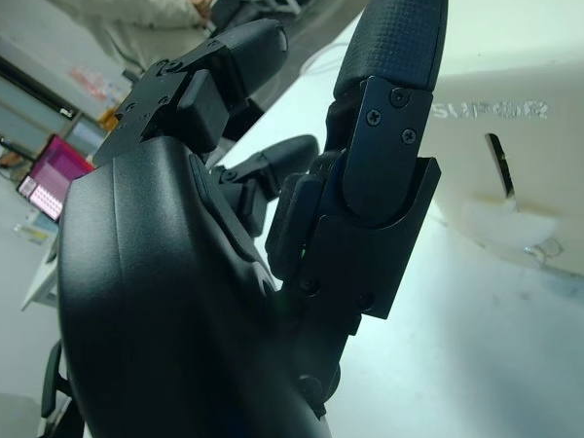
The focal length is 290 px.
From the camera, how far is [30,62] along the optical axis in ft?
9.663

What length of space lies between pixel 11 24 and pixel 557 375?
4.427m

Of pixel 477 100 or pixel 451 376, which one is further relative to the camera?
pixel 451 376

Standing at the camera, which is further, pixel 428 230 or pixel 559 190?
pixel 428 230

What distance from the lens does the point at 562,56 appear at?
0.076 metres

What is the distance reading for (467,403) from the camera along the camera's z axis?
0.176 meters

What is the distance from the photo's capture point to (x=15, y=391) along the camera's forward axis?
1.320 m

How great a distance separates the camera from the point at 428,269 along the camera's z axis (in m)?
0.230

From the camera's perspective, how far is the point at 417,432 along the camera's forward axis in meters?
0.184

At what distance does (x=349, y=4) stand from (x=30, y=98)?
11.369 ft

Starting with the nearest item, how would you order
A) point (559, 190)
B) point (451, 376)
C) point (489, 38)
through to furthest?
point (489, 38) → point (559, 190) → point (451, 376)

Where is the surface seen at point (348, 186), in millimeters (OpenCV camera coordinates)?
(13, -8, 69)

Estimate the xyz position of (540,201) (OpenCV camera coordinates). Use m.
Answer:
(0.105, -0.007, 0.124)

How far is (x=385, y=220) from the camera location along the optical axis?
7.0cm

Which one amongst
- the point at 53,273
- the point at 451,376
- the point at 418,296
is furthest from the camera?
the point at 53,273

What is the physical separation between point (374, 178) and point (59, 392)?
42.19 inches

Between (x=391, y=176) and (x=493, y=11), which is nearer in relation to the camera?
(x=391, y=176)

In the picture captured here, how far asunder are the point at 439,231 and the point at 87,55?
401.0 cm

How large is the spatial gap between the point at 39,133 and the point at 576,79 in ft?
13.340

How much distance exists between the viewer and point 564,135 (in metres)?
0.091

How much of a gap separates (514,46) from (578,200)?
0.222 ft

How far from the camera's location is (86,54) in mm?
2986

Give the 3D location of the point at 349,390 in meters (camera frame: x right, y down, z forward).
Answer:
(0.043, 0.129, 0.220)
